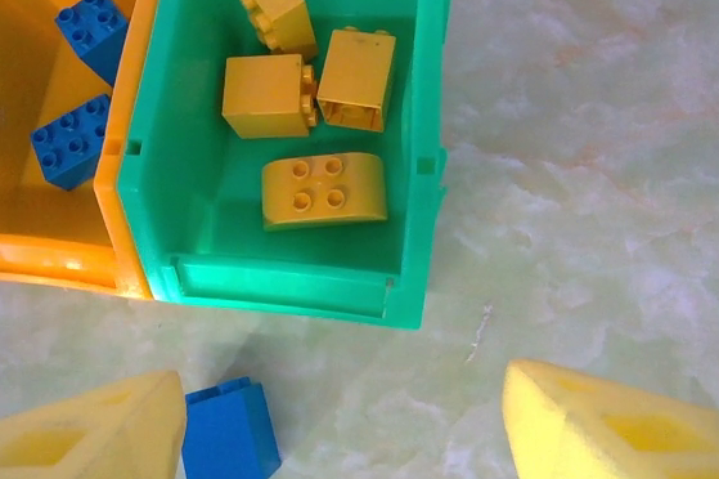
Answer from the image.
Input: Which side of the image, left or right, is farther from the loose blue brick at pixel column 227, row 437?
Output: right
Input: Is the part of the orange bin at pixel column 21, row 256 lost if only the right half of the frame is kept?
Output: yes
